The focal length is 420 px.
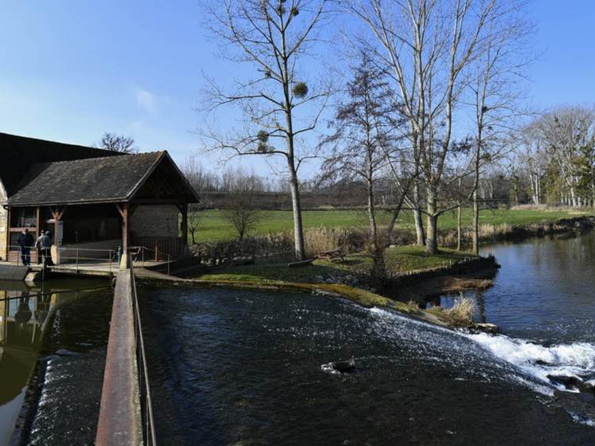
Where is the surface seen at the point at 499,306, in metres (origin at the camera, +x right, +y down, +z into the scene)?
(7.56, 3.12, 15.86)

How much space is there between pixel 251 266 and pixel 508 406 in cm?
1272

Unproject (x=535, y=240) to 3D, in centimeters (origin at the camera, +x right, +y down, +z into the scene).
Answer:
(2208, 166, 3920)

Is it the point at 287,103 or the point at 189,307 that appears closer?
the point at 189,307

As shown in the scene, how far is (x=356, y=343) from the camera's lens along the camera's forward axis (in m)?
9.56

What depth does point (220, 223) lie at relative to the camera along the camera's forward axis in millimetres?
44819

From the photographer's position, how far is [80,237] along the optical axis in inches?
835

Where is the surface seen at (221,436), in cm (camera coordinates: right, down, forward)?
(-102, 288, 572)

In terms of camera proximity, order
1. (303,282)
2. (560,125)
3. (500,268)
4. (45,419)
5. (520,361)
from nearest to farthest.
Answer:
(45,419), (520,361), (303,282), (500,268), (560,125)

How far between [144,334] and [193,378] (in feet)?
9.81

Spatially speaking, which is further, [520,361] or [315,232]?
[315,232]

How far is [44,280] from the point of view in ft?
58.3

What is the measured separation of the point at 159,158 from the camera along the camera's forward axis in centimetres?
1897

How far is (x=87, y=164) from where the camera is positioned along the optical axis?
70.1ft

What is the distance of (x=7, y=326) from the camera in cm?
1189

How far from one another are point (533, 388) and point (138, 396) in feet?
23.0

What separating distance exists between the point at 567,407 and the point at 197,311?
8.92 metres

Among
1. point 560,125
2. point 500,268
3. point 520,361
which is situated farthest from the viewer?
point 560,125

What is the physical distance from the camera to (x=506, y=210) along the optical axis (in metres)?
69.6

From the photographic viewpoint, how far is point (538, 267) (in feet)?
80.1

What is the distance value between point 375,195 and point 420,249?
4.14 m

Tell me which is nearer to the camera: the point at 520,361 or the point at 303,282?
the point at 520,361

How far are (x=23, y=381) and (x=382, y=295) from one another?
1289 centimetres
